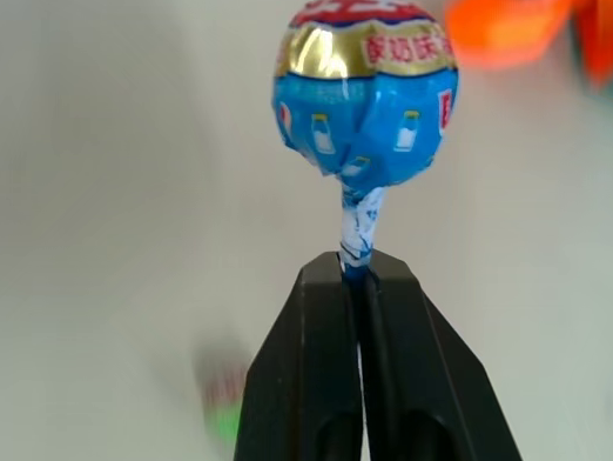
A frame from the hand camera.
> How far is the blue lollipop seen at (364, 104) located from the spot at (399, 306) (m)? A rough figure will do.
0.03 m
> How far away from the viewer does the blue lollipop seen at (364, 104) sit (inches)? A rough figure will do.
3 in
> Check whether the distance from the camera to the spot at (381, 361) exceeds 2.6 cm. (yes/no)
yes
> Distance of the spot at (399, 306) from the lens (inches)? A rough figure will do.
3 in
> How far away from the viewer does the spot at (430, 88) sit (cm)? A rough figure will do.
7 cm
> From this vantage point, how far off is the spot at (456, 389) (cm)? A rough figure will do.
6 cm
